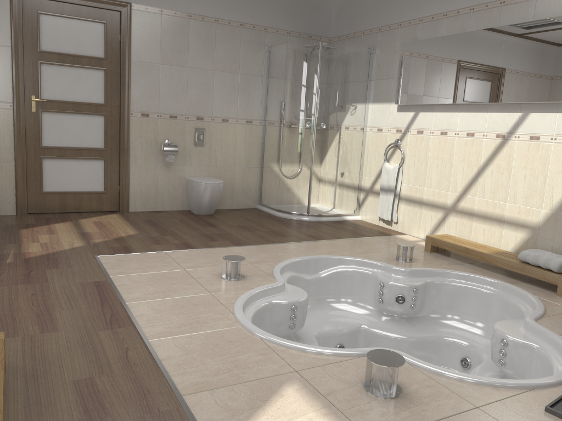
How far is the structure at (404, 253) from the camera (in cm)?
393.3
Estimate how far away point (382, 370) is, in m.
1.85
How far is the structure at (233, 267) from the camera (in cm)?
321.0
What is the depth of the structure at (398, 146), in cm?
507.1
